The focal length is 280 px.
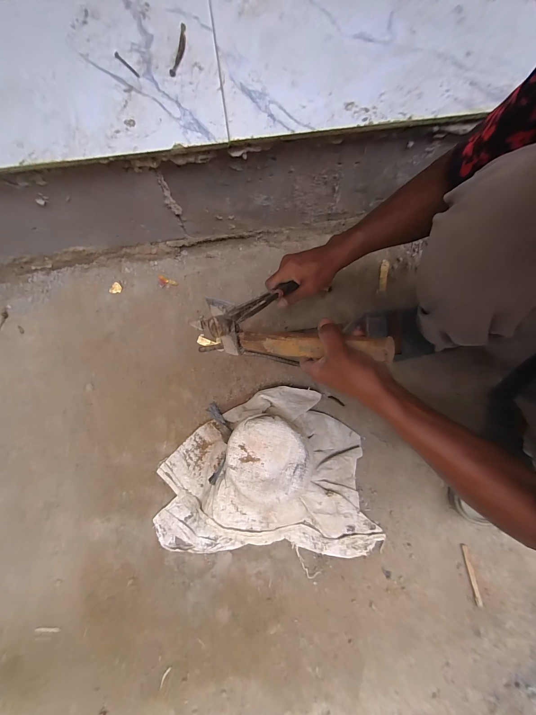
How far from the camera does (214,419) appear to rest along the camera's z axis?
0.551 metres

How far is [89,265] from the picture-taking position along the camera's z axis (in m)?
0.597

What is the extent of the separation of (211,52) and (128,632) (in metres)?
0.942

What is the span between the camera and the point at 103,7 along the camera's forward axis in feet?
1.346

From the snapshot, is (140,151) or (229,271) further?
(229,271)

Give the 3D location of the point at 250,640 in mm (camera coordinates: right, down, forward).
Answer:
(-31, 498, 486)

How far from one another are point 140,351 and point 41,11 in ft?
1.746

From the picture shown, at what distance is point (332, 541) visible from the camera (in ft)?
1.664

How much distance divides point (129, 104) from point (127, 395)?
47.5cm

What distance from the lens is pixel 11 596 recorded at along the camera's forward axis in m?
0.492

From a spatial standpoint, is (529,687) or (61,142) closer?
(61,142)

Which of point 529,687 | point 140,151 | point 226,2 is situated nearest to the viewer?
point 140,151

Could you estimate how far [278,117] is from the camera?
1.248 feet

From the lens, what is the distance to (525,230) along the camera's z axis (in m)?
0.177

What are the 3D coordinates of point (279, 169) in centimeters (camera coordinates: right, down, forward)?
(1.8, -30.5, 44.6)

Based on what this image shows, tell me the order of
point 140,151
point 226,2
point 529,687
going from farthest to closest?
1. point 529,687
2. point 226,2
3. point 140,151

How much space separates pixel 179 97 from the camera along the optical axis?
38.6 centimetres

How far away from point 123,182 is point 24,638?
0.796m

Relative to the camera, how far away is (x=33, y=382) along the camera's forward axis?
566mm

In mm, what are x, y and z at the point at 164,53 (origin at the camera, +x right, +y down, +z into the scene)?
(-148, -435, 395)

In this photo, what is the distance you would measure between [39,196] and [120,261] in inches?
7.13

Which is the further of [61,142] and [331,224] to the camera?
[331,224]

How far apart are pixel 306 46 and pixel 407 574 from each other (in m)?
0.886
